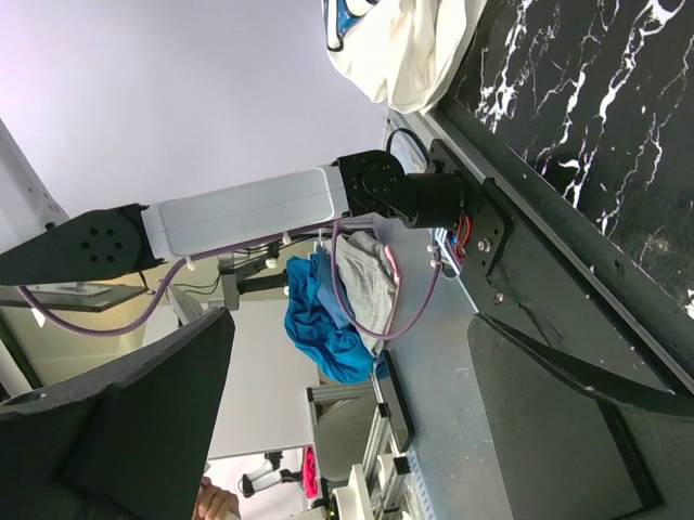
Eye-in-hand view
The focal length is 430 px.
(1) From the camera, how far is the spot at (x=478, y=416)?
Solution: The spot at (x=478, y=416) lies at roughly 47.8 centimetres from the camera.
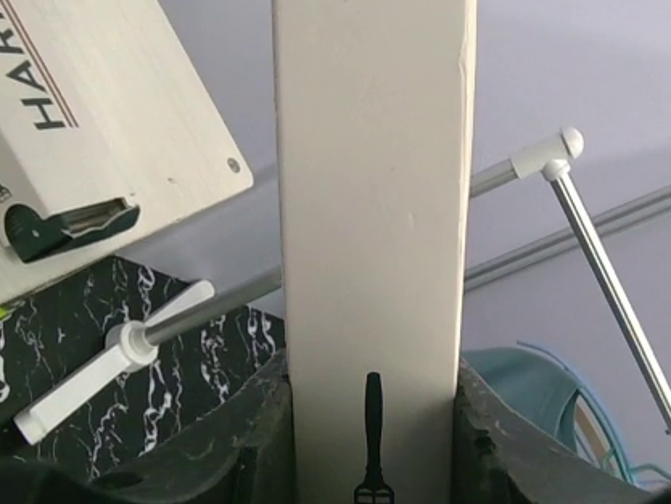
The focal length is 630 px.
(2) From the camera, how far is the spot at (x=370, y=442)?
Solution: The spot at (x=370, y=442) lies at roughly 11.9 centimetres from the camera.
